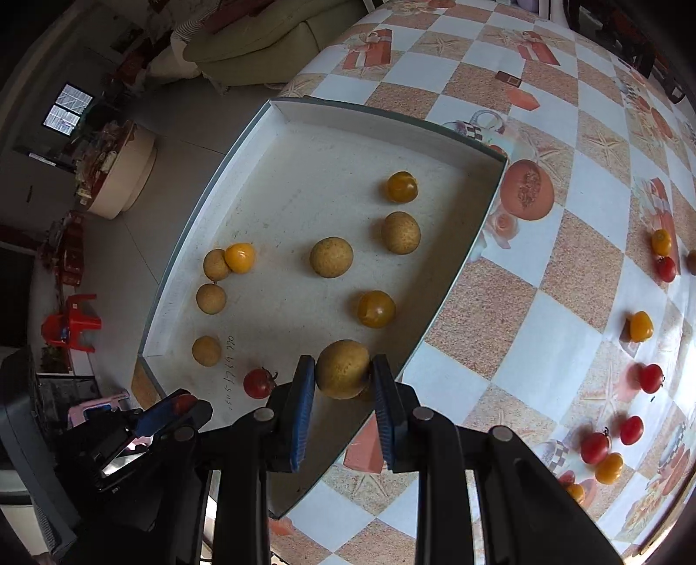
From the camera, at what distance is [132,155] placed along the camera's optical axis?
1237mm

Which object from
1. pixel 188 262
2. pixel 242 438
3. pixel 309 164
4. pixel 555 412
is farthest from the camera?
pixel 188 262

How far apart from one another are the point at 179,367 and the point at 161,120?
8.707ft

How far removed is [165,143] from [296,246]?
214.9 cm

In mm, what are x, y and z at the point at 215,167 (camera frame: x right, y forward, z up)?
(-634, 1132, 656)

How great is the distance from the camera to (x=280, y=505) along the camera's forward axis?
0.156m

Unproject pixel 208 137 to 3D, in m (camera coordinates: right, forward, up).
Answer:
(-0.783, 1.224, 0.938)

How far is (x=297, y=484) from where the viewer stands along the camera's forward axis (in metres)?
0.175

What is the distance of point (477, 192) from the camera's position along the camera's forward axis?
6.12 inches

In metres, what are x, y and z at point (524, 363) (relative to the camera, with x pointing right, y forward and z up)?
(0.114, 0.135, -0.042)

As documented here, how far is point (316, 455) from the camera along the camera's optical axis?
0.172 m

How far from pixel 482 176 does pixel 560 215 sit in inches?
2.56

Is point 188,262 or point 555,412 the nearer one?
point 555,412

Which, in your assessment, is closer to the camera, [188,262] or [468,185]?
[468,185]

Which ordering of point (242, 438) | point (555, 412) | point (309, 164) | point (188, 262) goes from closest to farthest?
point (242, 438)
point (555, 412)
point (309, 164)
point (188, 262)

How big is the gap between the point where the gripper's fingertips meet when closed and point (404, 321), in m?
0.055

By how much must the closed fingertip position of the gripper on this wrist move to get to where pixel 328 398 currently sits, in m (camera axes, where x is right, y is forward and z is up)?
(-0.010, 0.046, -0.034)

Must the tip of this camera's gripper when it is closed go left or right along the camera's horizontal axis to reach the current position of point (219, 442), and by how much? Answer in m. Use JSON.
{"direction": "left", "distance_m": 0.039}

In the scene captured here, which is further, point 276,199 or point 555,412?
point 276,199

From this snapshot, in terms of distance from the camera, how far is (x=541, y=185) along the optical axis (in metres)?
0.141

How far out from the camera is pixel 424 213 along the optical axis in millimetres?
168

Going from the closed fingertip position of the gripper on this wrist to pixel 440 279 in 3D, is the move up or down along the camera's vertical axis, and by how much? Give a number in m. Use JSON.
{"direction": "up", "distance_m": 0.047}

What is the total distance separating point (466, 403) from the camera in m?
0.146

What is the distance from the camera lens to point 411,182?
6.10 inches

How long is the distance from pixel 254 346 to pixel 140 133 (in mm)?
2188

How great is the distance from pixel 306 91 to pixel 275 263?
197 mm

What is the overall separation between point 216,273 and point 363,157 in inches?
5.81
